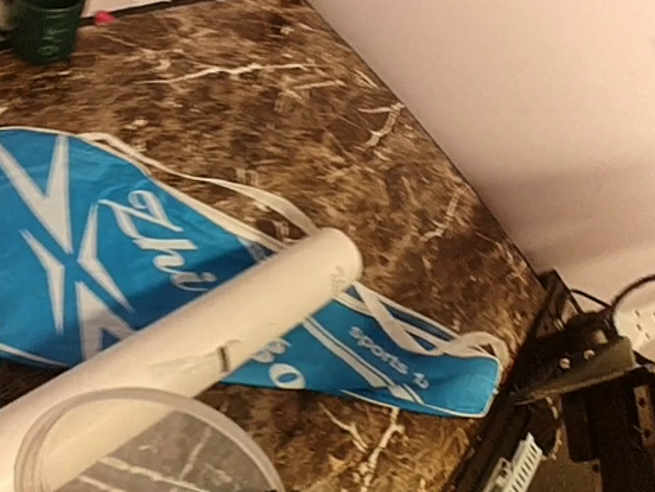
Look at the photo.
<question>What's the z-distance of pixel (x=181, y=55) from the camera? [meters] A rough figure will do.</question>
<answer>0.57 m.</answer>
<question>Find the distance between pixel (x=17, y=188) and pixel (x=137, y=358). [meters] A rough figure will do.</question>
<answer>The distance is about 0.20 m.</answer>
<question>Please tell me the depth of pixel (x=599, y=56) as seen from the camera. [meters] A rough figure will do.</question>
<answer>0.63 m.</answer>
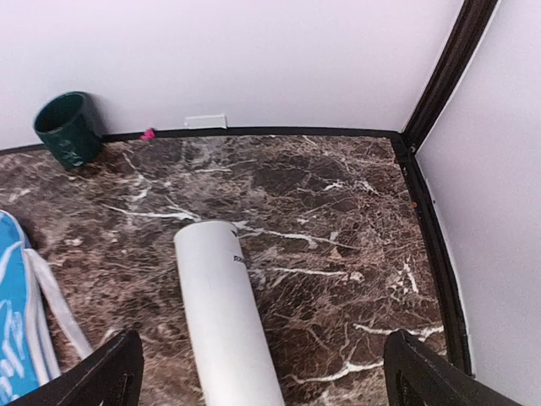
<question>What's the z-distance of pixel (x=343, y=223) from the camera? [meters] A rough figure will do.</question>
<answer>0.35 m.</answer>
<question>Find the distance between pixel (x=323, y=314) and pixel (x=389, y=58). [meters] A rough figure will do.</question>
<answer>The distance is about 0.34 m.</answer>
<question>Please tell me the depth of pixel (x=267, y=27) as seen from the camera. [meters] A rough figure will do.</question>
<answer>0.31 m.</answer>
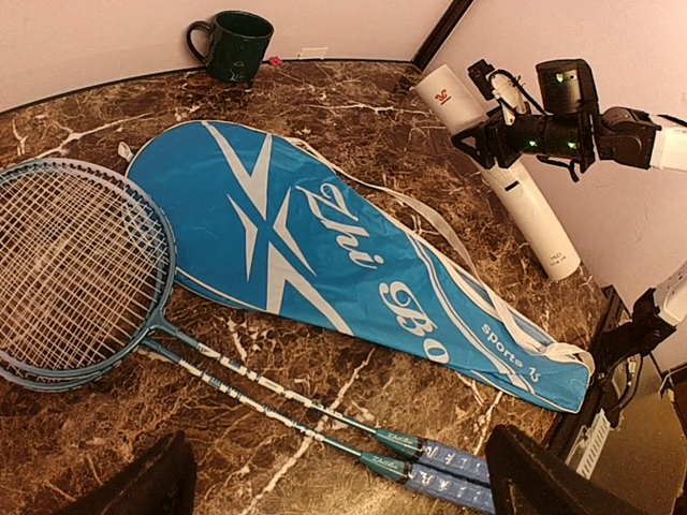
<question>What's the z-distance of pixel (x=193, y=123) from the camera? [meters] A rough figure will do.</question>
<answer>0.39 m.</answer>
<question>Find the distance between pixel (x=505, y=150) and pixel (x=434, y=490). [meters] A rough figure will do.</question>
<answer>The distance is about 0.42 m.</answer>
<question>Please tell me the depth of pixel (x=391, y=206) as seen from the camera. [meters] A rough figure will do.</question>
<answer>0.48 m.</answer>
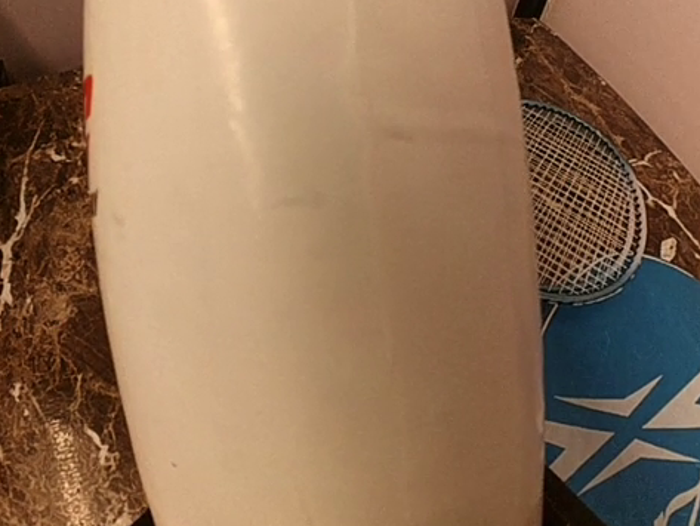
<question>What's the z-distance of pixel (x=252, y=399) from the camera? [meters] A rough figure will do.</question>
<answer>0.05 m.</answer>
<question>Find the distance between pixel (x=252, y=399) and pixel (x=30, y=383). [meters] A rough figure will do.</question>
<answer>The distance is about 0.30 m.</answer>
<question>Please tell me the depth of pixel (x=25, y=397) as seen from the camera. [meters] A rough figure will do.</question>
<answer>0.27 m.</answer>
